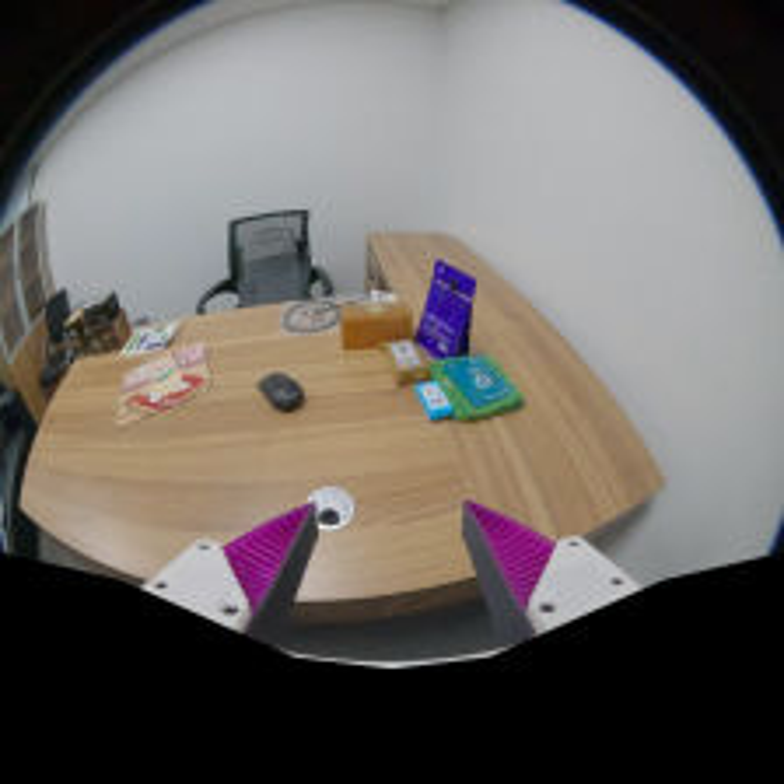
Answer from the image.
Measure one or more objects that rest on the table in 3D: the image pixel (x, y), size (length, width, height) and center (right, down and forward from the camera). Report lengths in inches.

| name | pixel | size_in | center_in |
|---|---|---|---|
| black computer mouse | [281, 390] | [3.6, 2.2, 1.3] | [-8.0, 0.1, 21.0] |
| small blue box | [432, 397] | [2.9, 1.9, 0.9] | [3.0, 0.8, 21.6] |
| green packet | [446, 372] | [5.5, 5.5, 1.4] | [6.4, -0.4, 22.7] |

